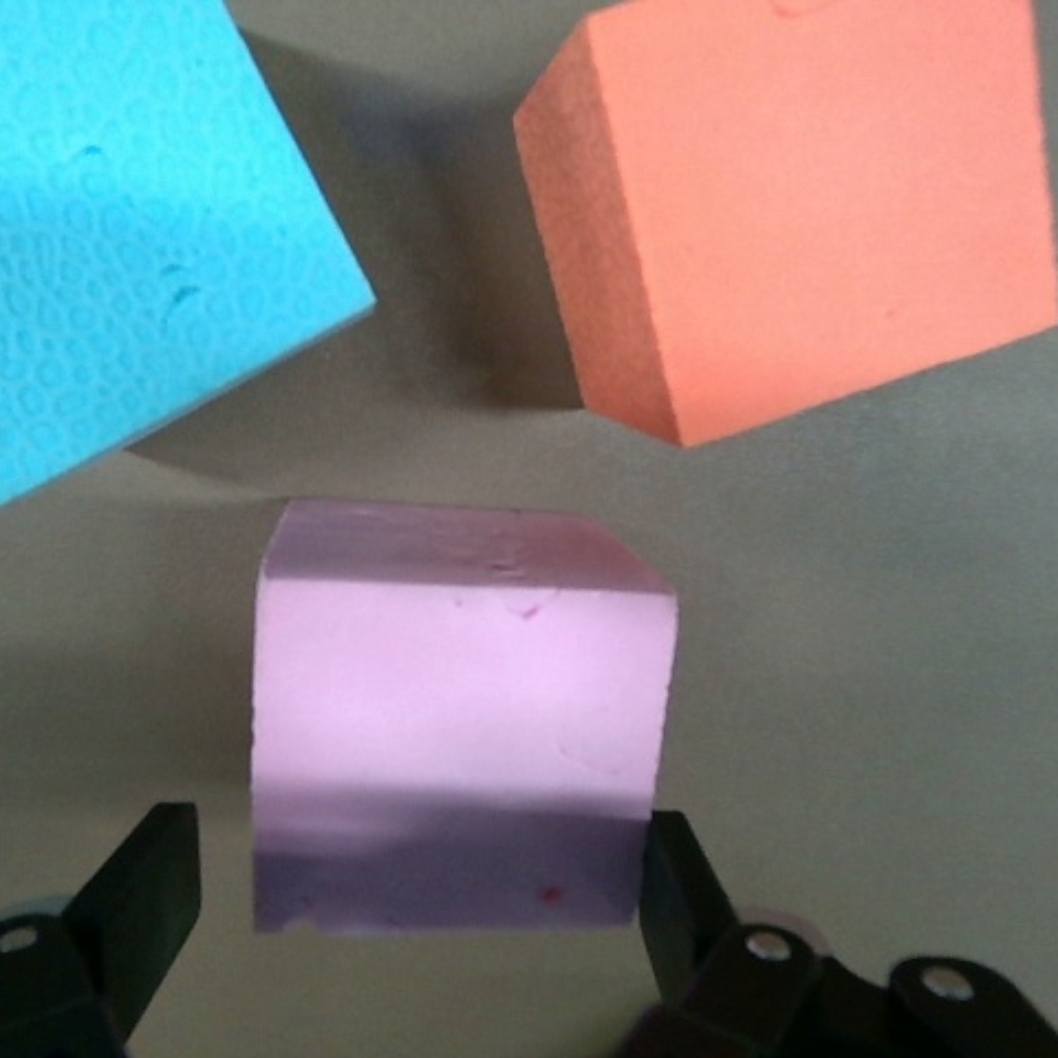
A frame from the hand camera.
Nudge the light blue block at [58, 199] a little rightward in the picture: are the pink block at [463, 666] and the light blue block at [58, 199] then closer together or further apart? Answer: Closer together
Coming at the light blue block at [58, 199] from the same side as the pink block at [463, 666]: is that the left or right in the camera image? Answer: Right
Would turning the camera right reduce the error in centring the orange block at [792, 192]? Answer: Yes
